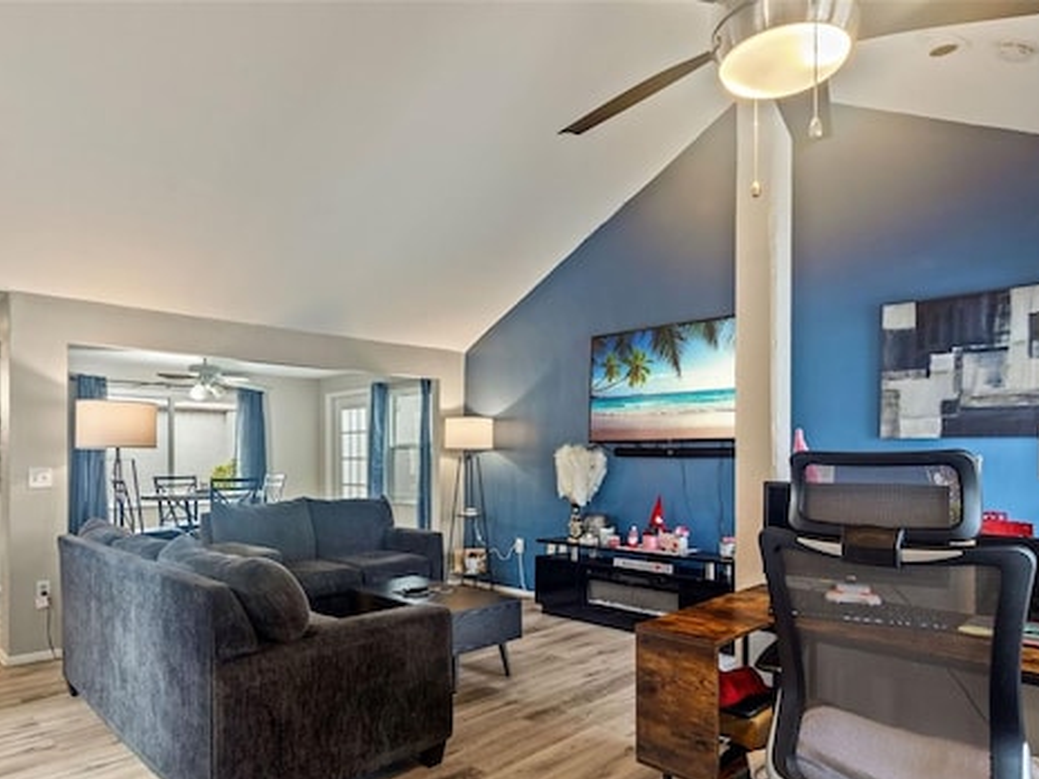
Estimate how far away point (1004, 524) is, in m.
2.406
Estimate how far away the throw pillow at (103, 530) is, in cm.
343.6
